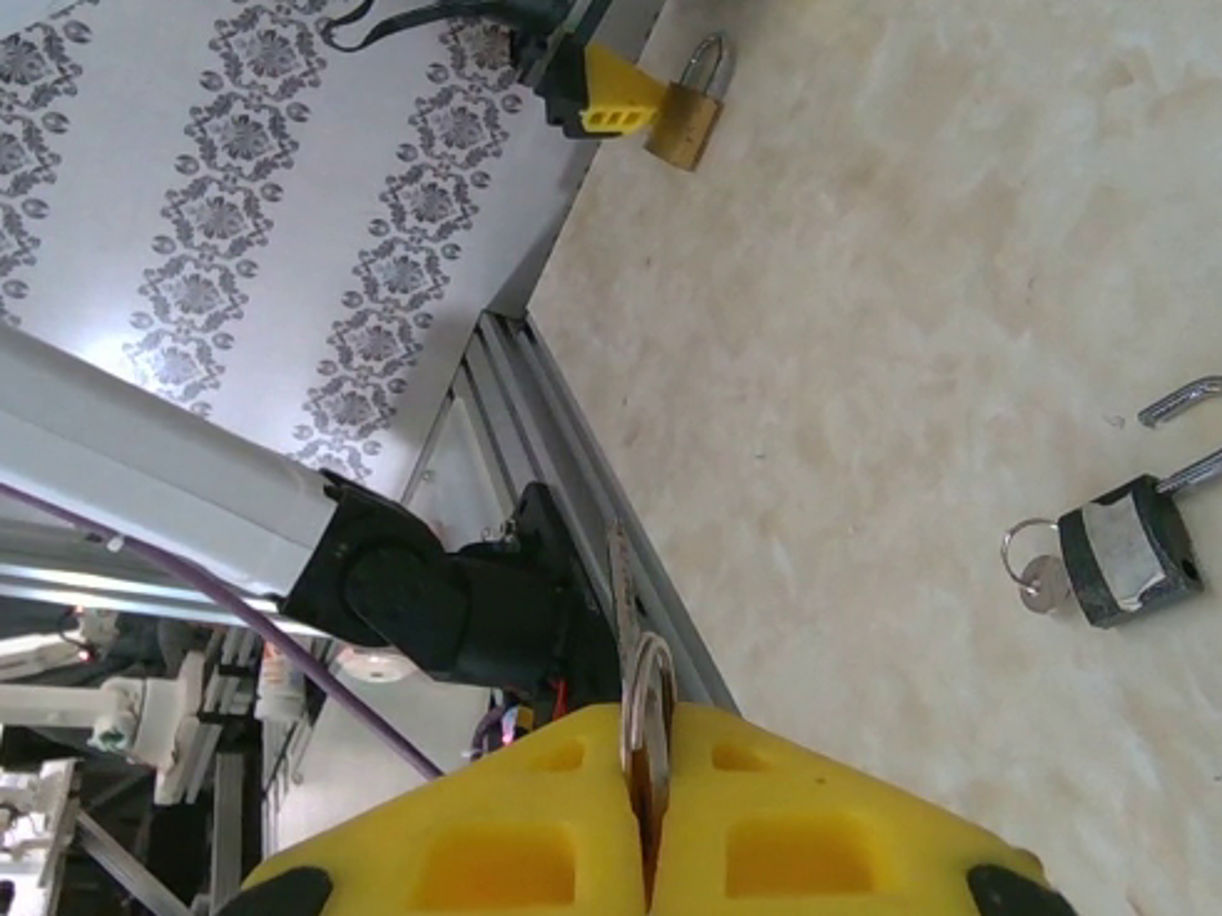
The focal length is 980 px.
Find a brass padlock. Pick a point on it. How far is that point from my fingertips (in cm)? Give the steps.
Where the fingertips would meet: pixel (639, 763), depth ≈ 9.3 cm
Brass padlock: pixel (690, 108), depth ≈ 52.1 cm
Ahead = object depth - fingertip depth = 52.1 - 9.3 = 42.8 cm
Right of the fingertips ≈ 3.0 cm
Down from the fingertips ≈ -18.7 cm
Straight-line distance = √(ahead² + right² + down²) = √(42.8² + 3.0² + (-18.7)²) = 46.8 cm
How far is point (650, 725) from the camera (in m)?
0.083
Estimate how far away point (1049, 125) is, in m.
0.319
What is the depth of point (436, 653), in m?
0.454
